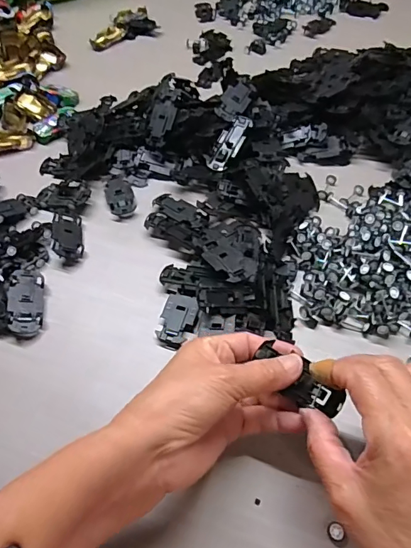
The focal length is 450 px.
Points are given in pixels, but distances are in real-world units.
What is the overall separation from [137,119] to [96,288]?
0.701 feet

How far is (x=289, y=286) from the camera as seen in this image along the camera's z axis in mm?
402

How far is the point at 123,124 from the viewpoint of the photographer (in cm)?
50.9

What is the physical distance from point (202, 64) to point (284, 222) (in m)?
0.346

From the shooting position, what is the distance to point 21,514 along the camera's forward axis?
240 millimetres

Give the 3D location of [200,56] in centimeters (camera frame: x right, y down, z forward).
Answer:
(-0.8, -32.2, 65.6)

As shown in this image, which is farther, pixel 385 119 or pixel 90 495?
pixel 385 119

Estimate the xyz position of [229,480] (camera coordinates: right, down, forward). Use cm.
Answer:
(1.6, 14.6, 31.8)

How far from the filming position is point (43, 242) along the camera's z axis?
448 millimetres

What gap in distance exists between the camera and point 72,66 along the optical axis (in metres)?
0.668

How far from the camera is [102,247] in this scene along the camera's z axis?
452mm

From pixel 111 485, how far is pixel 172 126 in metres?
0.366

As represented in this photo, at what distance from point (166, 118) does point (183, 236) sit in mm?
143

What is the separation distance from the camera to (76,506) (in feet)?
0.790

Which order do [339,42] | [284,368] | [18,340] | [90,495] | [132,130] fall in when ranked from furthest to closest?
[339,42]
[132,130]
[18,340]
[284,368]
[90,495]

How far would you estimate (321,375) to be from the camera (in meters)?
0.278

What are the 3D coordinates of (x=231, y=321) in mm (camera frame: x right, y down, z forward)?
(22, 39, 376)

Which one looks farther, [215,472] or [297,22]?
[297,22]

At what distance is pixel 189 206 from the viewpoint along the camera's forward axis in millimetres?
470

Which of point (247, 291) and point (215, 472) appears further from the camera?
point (247, 291)

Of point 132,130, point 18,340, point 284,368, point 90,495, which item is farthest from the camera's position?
point 132,130

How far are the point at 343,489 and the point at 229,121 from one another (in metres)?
0.382

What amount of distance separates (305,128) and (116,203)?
22.8cm
